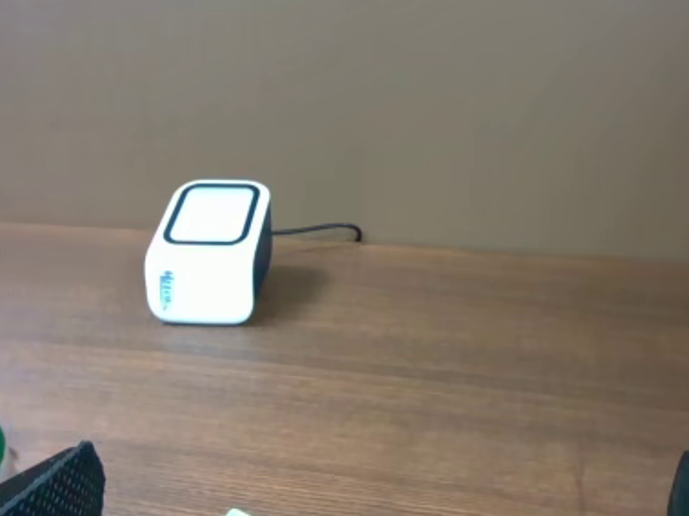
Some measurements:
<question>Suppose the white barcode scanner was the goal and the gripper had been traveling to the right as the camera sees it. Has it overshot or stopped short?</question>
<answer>overshot</answer>
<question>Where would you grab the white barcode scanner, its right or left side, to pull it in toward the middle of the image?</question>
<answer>right</answer>
